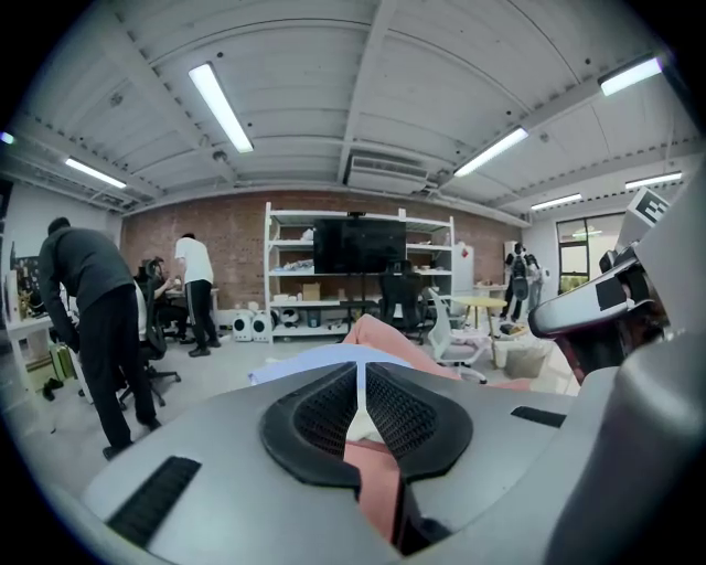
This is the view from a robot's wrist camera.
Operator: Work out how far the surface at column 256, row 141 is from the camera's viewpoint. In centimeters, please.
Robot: 168.1
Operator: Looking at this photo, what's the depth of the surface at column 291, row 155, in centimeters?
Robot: 213.7
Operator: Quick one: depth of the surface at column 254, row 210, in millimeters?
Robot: 2532
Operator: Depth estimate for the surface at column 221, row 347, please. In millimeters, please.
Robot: 1825
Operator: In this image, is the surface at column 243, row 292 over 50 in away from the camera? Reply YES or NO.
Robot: YES.
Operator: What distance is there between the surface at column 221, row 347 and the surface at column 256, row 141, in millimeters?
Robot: 2871
